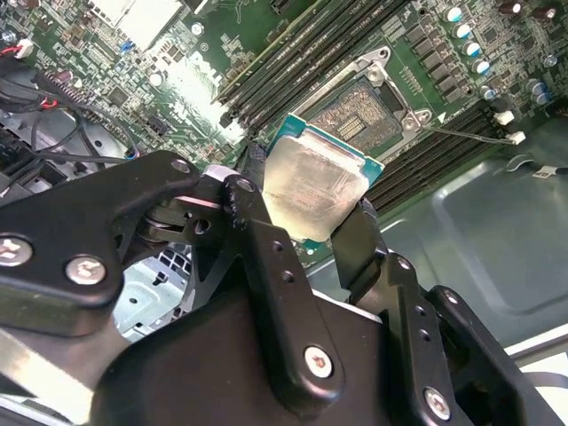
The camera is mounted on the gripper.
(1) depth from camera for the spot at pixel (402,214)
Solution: 30 cm.
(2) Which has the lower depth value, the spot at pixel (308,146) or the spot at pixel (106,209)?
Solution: The spot at pixel (106,209).
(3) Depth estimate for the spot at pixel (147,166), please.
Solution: 9 cm.
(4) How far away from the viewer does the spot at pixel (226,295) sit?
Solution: 8 cm.
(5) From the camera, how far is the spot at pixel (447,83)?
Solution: 24 cm.
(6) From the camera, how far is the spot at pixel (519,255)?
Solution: 21 cm.
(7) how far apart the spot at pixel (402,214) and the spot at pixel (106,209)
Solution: 27 cm.
